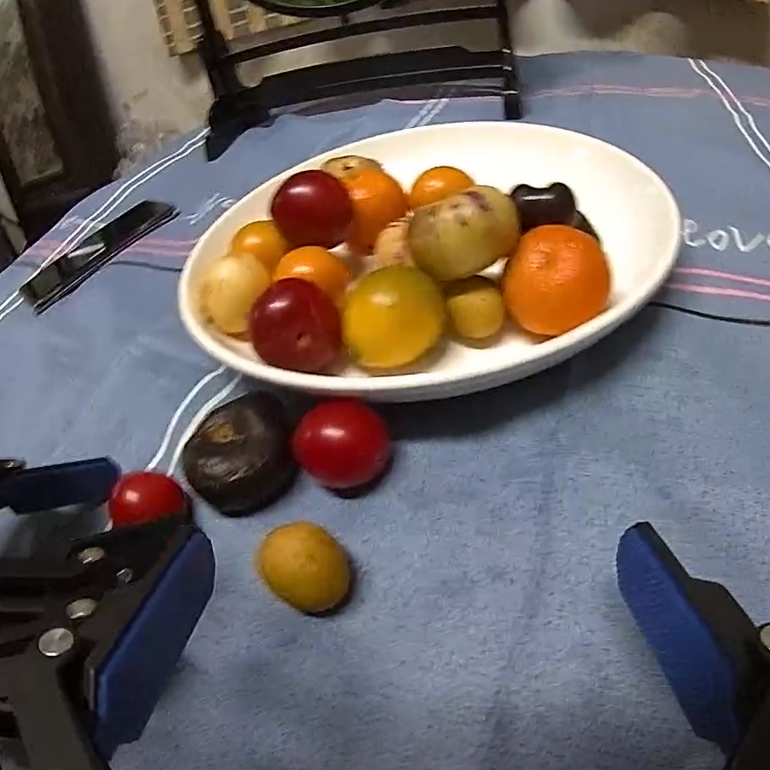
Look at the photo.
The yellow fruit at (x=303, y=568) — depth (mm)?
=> 138 mm
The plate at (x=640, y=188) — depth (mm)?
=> 246 mm
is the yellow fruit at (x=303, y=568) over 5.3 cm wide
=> no
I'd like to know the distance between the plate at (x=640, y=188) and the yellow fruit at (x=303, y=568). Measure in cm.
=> 24 cm
